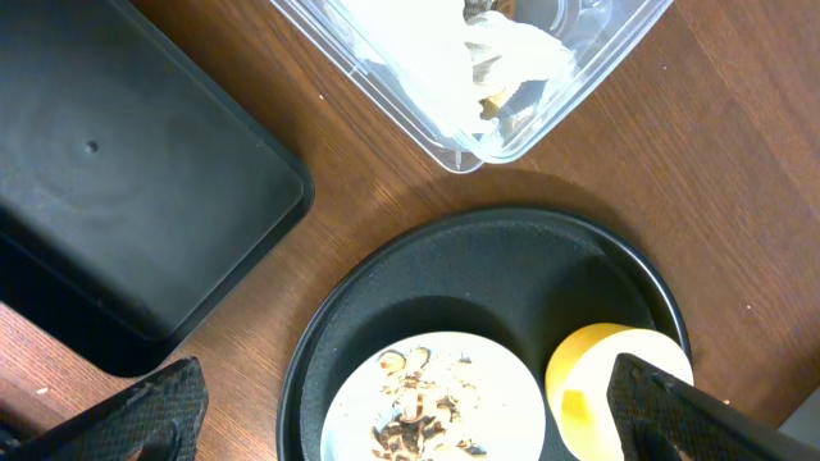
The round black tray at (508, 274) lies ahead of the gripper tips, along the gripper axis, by 0.225 m.
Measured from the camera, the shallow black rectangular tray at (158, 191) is 0.292 m away.
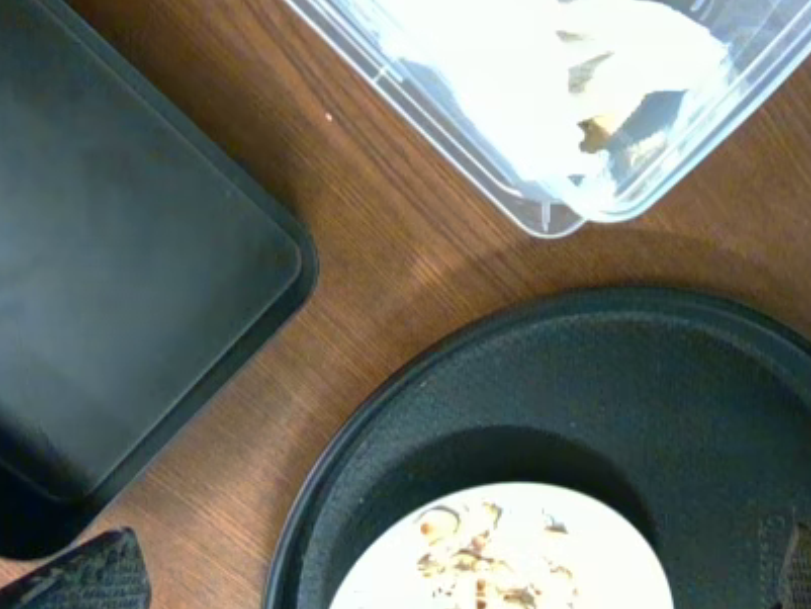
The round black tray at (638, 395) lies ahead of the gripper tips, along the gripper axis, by 0.226 m.
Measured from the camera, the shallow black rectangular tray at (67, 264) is 0.290 m away.
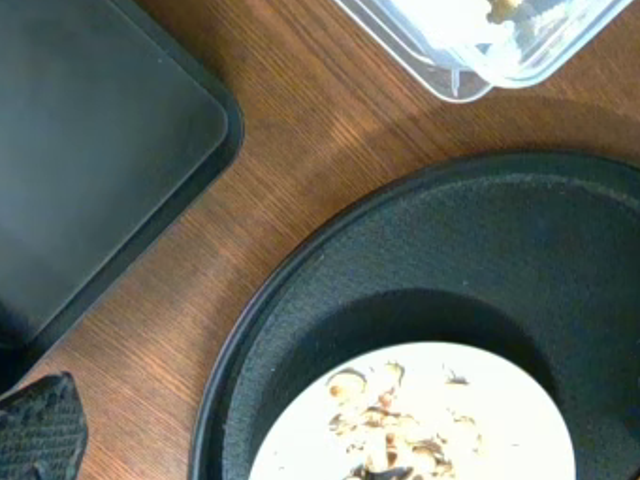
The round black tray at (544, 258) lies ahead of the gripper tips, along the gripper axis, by 0.225 m.
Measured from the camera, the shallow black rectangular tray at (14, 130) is 0.291 m away.
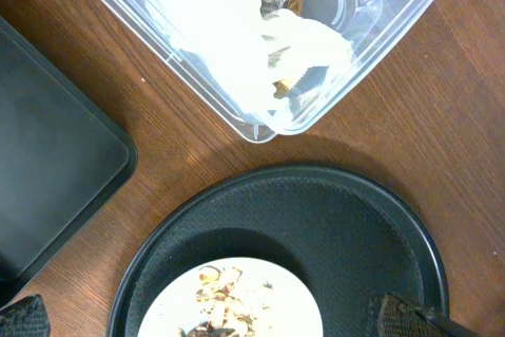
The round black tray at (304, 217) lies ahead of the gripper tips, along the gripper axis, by 0.229 m.
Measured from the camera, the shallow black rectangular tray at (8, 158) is 0.291 m away.
